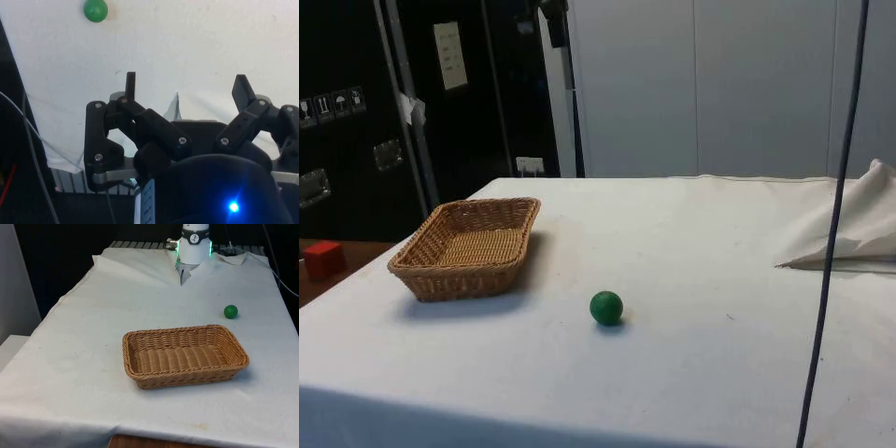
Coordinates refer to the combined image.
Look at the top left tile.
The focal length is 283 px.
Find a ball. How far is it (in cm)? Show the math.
Location: (95, 10)
Endpoints: (83, 11), (108, 11)
Apparent span = 108 - 83 = 25 px
Real span ≈ 4.3 cm
Depth = focal length × real span / apparent span = 283 × 4.3 / 25 = 48.7 cm
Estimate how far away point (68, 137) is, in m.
0.823
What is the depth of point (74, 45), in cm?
60.3
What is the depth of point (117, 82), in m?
0.675
